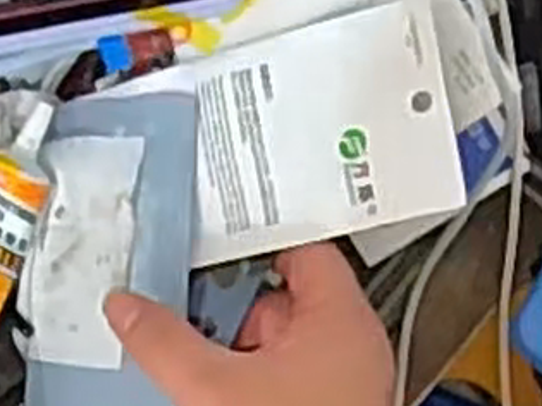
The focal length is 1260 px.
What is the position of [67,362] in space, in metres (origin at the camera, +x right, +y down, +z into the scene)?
(-0.080, 0.062, 0.489)

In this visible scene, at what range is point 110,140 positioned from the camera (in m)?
0.494

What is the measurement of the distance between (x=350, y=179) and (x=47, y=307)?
133mm

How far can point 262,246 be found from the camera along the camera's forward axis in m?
0.471

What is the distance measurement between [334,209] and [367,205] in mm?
13

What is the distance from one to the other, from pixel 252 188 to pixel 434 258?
8.8cm

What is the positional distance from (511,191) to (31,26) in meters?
0.206

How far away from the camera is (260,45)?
477mm

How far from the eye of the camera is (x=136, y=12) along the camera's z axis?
0.447 meters

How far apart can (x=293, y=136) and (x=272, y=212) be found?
0.096ft

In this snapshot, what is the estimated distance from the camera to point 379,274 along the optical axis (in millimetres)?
515

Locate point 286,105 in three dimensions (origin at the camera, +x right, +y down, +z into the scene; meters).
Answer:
(0.006, -0.036, 0.470)

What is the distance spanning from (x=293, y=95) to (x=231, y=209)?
0.048 metres

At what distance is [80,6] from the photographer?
1.452 feet

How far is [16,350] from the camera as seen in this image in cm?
50.2

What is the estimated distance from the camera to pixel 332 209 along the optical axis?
18.05 inches

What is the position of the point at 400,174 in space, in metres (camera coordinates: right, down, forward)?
(0.046, -0.010, 0.451)

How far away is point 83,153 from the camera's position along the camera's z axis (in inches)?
19.51
